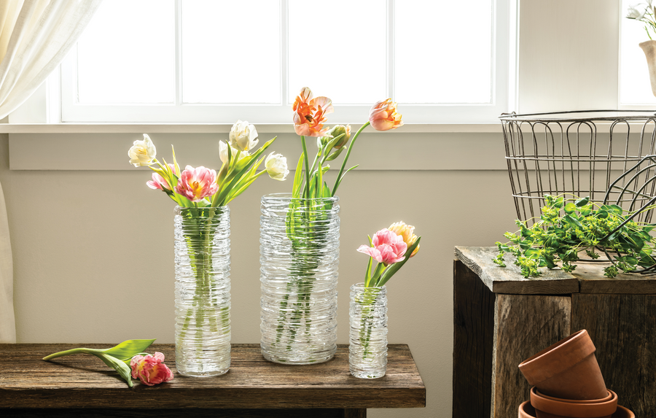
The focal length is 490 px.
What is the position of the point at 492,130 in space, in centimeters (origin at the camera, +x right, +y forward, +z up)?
(42, 125, 20)

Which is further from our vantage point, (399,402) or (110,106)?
(110,106)

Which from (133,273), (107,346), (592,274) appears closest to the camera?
(592,274)

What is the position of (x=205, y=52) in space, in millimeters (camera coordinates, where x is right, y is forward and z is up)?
(-350, 1396, 445)

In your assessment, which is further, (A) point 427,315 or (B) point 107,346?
(A) point 427,315

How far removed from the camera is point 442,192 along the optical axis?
1.31 m

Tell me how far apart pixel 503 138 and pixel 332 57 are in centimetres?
52

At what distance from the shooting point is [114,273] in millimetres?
1325

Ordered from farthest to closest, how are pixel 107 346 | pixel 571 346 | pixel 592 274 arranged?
pixel 107 346, pixel 592 274, pixel 571 346

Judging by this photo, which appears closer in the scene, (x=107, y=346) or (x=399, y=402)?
(x=399, y=402)

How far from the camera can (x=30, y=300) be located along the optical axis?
133cm

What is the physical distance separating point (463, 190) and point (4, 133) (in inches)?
47.6

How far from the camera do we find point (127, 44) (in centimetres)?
140

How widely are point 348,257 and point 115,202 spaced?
2.11 ft

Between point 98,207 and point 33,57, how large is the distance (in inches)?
15.6

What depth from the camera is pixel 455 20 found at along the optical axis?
139 cm

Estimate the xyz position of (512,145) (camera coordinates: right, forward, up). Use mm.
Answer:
(406, 1075, 139)

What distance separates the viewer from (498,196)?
4.28ft

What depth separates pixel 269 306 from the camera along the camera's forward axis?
3.33 feet

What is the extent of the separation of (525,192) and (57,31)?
48.3 inches

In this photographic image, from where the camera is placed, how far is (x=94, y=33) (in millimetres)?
1395

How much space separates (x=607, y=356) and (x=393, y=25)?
97 centimetres

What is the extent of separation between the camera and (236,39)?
1.40m
